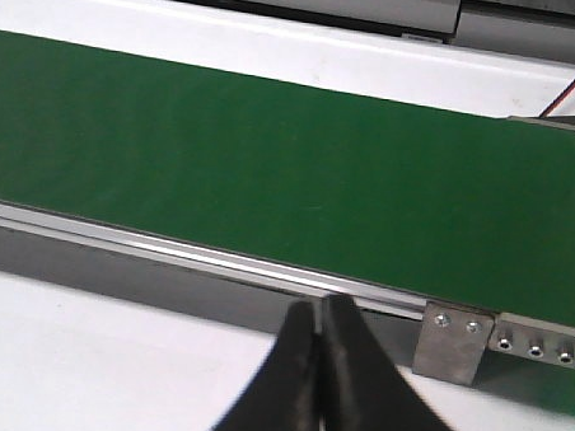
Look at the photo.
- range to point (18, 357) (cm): 36.7
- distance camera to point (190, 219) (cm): 34.3
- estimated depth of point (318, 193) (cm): 35.5
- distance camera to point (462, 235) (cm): 33.5
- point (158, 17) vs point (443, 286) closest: point (443, 286)
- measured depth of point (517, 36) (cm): 55.2
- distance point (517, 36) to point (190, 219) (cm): 37.2
